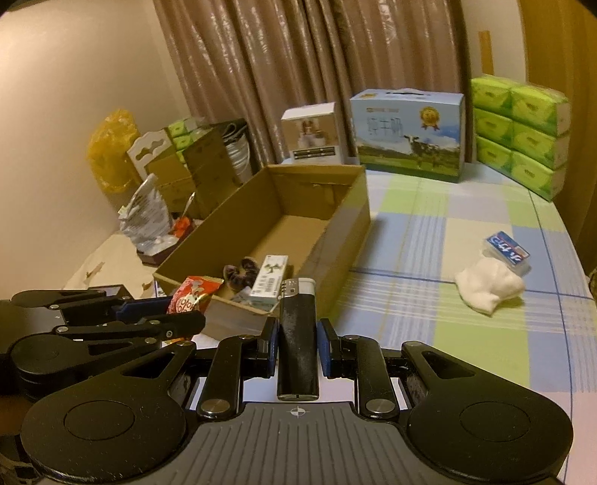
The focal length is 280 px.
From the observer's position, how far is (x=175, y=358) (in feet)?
0.26

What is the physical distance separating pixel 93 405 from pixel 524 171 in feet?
2.60

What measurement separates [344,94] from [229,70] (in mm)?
740

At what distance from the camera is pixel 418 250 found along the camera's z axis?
470 millimetres

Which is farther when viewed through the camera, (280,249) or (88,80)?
(88,80)

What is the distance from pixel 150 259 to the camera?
3.613 ft

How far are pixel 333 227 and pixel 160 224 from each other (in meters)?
1.07

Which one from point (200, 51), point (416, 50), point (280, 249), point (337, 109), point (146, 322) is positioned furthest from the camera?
point (200, 51)

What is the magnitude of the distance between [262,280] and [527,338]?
1.348ft

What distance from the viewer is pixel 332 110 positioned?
637 millimetres

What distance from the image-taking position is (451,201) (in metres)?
0.56

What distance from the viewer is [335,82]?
137.6cm

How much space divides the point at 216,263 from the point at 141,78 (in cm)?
183.5

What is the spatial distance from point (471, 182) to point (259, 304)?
579 mm

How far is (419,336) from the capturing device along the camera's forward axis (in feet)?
1.13

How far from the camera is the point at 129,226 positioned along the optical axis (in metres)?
1.10

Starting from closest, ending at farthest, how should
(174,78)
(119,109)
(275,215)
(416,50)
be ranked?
1. (275,215)
2. (416,50)
3. (119,109)
4. (174,78)

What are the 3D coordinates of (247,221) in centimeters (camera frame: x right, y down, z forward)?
(-9.9, -4.1, 54.9)

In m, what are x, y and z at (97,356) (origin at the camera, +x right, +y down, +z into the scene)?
(-0.098, 0.053, 0.102)

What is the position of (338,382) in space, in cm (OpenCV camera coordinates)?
(5.0, 17.2, 31.5)

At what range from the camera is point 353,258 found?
0.48 m

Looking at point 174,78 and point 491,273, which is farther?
point 174,78

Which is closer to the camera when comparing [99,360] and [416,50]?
[99,360]
